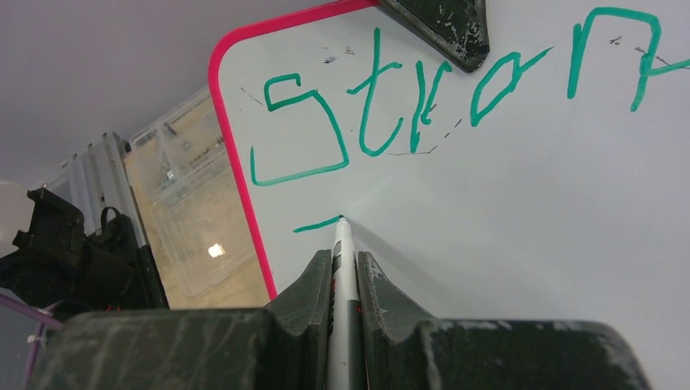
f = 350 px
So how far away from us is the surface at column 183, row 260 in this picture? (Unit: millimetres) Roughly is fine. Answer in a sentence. In camera coordinates, the surface at column 183, row 260 has a depth of 416 mm.
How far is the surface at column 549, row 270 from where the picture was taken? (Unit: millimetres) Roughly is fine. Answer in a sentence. The surface at column 549, row 270 appears at a camera distance of 167 mm.
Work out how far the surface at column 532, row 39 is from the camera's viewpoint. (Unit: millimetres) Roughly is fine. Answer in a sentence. The distance from the camera to the surface at column 532, row 39 is 142 mm.
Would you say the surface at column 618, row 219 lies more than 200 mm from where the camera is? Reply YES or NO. NO
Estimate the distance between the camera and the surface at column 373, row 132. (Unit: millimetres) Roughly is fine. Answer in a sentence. The surface at column 373, row 132 sits 165 mm from the camera.
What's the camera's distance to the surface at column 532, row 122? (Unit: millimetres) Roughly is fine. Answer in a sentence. From the viewpoint of this photo, the surface at column 532, row 122 is 151 mm away.
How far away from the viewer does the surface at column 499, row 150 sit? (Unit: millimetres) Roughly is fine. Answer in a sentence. The camera is separated from the surface at column 499, row 150 by 157 mm.
